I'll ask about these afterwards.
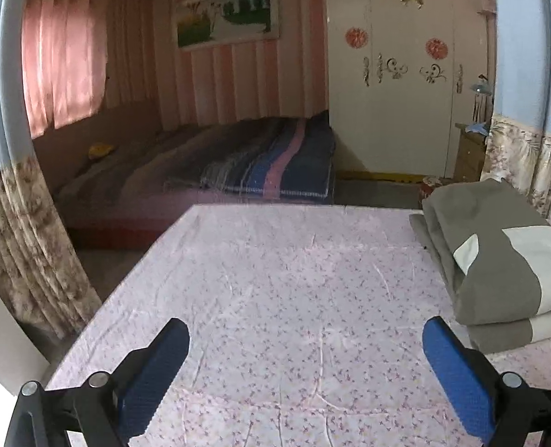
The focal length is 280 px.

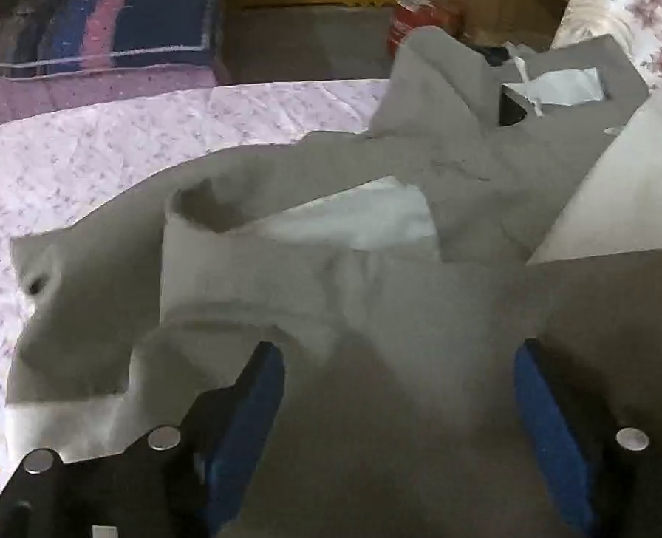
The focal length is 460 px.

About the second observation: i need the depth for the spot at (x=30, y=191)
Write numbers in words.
Twenty-five centimetres.
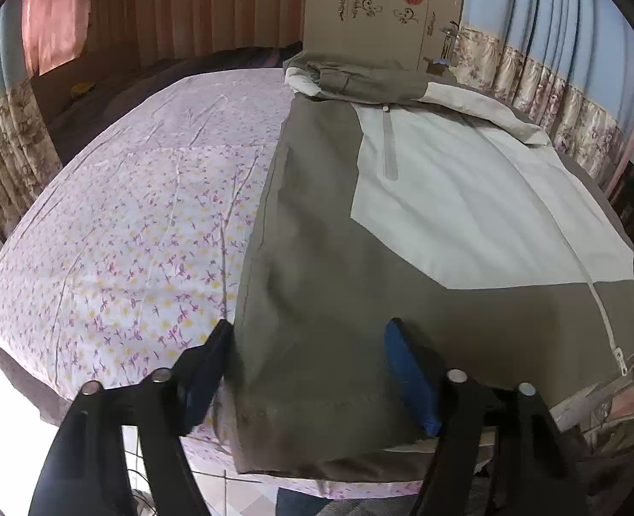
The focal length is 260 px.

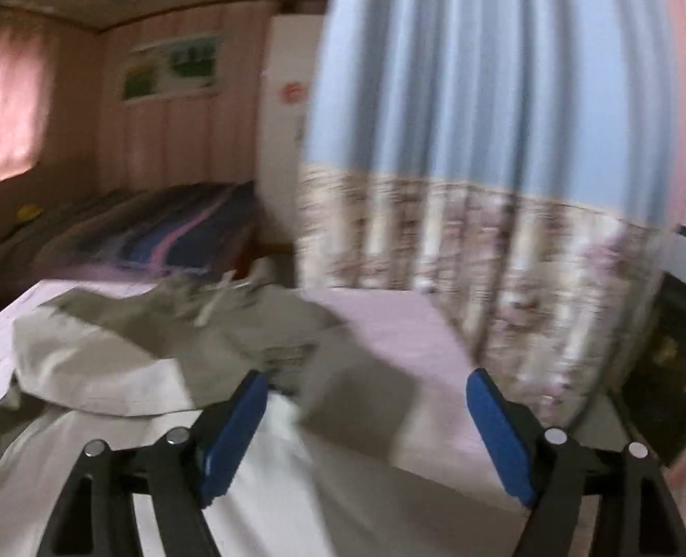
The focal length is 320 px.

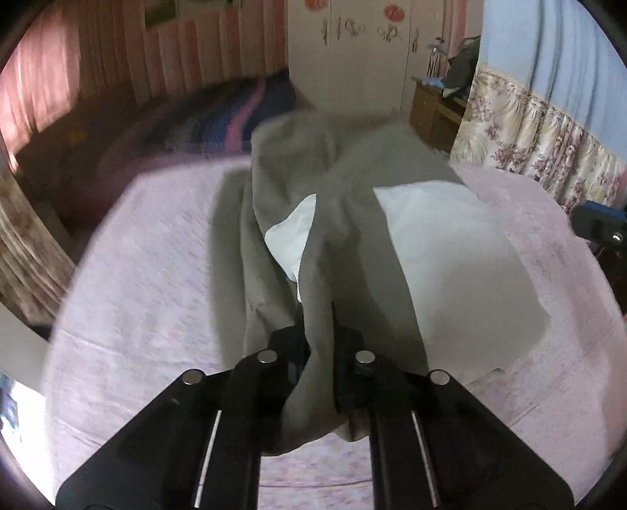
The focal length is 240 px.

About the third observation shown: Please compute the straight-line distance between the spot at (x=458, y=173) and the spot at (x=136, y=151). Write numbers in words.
Thirty-four centimetres.
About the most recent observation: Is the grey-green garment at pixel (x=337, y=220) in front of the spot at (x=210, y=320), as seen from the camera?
Yes.
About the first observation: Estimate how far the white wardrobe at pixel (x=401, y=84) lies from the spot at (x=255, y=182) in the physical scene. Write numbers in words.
One hundred eighty-two centimetres.
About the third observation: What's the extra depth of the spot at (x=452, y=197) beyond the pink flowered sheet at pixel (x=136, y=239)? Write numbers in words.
Three centimetres.
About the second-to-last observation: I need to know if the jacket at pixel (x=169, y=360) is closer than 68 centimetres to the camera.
Yes.
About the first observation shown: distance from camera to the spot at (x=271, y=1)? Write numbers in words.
Two hundred fifty-one centimetres.
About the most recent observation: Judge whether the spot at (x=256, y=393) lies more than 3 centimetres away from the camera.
Yes.
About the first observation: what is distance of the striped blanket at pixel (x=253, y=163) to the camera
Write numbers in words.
One hundred sixty-three centimetres.
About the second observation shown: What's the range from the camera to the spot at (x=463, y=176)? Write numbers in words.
Twenty centimetres.
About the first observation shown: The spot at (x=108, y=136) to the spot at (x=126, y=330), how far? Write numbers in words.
Two hundred eighty-seven centimetres.
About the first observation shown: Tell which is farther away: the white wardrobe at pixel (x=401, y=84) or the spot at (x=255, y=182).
The white wardrobe at pixel (x=401, y=84).
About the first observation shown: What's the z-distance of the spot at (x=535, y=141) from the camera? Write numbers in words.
Forty-four centimetres.
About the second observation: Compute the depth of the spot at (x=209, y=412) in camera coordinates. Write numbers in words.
Nine centimetres.
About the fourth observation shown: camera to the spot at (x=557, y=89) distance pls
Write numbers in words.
Forty-five centimetres.
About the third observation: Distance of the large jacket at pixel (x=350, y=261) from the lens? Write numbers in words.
Thirteen centimetres.
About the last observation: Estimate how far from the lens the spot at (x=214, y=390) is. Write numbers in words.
Seven centimetres.
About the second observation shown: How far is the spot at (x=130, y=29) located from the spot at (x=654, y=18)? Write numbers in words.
One hundred five centimetres.
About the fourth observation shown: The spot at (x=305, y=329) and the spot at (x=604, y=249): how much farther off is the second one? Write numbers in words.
Seven centimetres.
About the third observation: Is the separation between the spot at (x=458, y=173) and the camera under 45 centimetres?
Yes.
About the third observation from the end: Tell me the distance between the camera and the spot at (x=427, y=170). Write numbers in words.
Twenty-one centimetres.
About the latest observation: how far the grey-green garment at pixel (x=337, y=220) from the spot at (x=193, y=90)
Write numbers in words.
Three hundred six centimetres.
